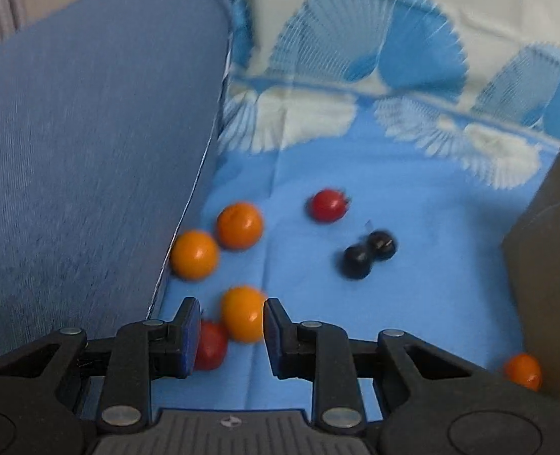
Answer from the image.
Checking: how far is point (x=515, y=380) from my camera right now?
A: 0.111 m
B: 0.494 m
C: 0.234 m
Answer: C
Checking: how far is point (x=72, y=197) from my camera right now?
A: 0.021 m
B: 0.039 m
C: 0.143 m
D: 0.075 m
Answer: C
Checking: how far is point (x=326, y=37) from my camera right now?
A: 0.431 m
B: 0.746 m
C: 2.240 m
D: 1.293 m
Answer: A
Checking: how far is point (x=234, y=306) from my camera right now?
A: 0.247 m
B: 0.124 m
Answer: A
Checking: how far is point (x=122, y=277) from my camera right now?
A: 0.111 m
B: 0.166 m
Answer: B
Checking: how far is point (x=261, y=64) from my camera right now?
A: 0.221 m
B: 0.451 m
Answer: B
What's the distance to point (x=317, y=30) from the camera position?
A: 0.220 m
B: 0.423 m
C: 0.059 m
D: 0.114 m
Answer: B
